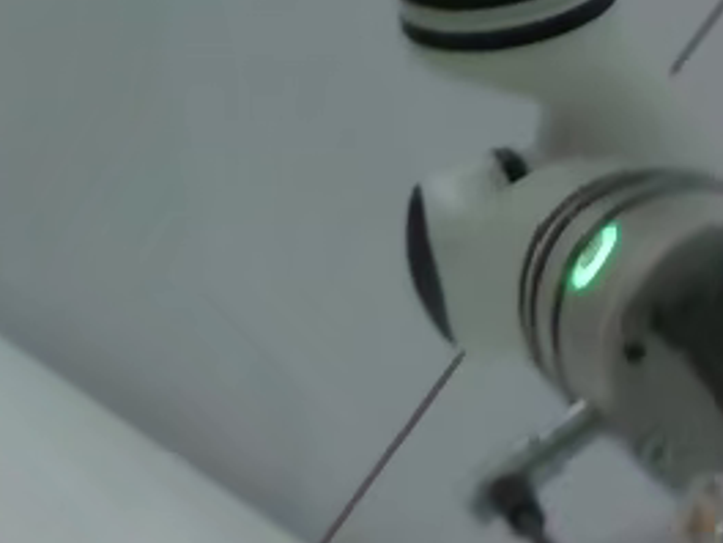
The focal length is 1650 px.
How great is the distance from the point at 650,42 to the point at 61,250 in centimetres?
26.9

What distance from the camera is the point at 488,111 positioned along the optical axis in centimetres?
71.0

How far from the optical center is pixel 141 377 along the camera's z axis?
2.443 feet

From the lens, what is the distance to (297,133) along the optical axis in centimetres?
71.7

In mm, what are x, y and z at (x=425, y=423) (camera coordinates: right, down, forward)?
(28, 68, 745)

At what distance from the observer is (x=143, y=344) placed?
741 millimetres

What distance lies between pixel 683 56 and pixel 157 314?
25.1cm

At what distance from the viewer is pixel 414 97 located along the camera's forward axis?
712mm

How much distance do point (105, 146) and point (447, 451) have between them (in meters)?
0.204

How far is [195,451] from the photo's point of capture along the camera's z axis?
2.463ft

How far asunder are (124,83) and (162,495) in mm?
178

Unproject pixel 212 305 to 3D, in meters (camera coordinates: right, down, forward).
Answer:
(-0.066, 0.015, 0.737)

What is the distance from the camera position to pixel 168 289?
28.93 inches

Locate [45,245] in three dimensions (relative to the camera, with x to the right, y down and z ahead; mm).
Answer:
(-141, -11, 731)

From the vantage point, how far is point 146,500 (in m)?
0.675

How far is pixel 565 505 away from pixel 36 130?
0.288 meters

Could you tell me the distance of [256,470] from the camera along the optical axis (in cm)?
75.4
